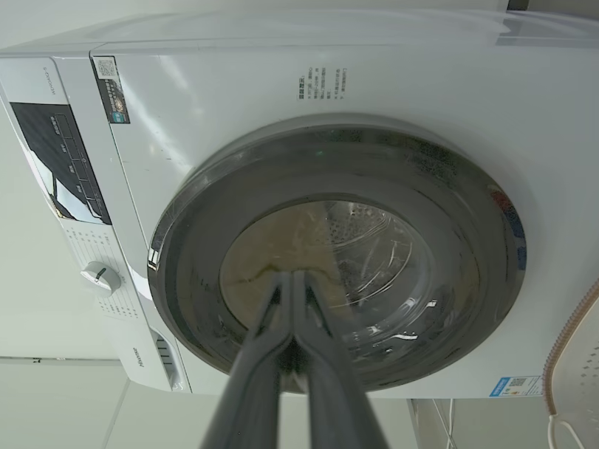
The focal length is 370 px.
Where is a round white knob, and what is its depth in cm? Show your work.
Location: (102, 278)
Edge pixels: (88, 265), (114, 291)
Span in the image = √((114 - 88)² + (291 - 265)²) = 37 px
Physical span ≈ 5.1 cm
Distance from the camera = focal length × physical span / span in the image = 370 × 5.1 / 37 = 51.0 cm
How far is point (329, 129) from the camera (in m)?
0.337
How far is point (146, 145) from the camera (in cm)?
39.9
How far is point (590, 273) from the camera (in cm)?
50.5
